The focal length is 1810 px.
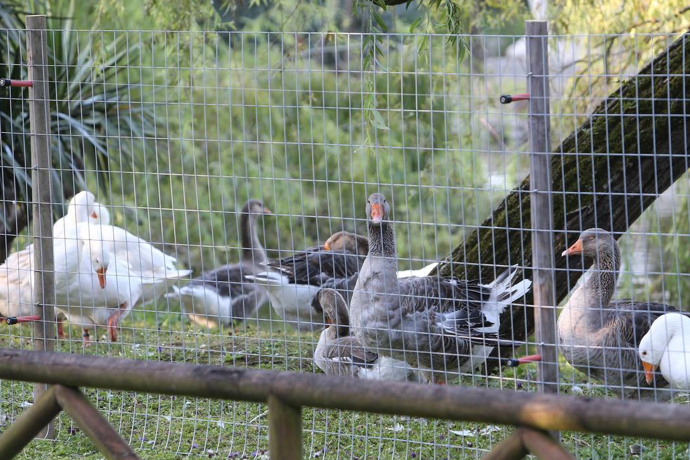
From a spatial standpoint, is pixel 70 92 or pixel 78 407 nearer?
pixel 78 407

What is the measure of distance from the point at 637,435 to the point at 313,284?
33.3ft

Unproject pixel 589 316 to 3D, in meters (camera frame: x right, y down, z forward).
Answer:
(1.32, 0.47, 9.76)

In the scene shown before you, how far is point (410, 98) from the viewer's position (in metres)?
24.1

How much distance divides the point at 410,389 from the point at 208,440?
502cm

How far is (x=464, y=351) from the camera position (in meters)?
9.98

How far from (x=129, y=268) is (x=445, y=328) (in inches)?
72.3

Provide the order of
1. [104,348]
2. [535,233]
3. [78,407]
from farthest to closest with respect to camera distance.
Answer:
1. [104,348]
2. [535,233]
3. [78,407]

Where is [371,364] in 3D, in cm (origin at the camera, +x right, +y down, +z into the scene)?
(16, 81, 1096)

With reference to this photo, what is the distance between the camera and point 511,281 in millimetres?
10303

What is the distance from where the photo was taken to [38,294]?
9.90 metres

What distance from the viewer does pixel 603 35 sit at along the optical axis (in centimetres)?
694

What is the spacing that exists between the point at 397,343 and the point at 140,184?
1582 centimetres

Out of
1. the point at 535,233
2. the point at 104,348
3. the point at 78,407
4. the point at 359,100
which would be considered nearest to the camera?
the point at 78,407

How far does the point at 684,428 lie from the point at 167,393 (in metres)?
1.80

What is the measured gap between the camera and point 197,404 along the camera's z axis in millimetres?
11041

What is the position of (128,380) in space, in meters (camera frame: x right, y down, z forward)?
(-0.68, 0.48, 5.73)

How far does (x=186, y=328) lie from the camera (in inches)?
690

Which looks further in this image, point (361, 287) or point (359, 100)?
point (359, 100)

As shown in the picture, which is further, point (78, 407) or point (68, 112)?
point (68, 112)

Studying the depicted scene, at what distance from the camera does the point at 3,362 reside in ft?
19.7

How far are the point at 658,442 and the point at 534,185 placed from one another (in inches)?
83.3

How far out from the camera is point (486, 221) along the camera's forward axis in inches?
464
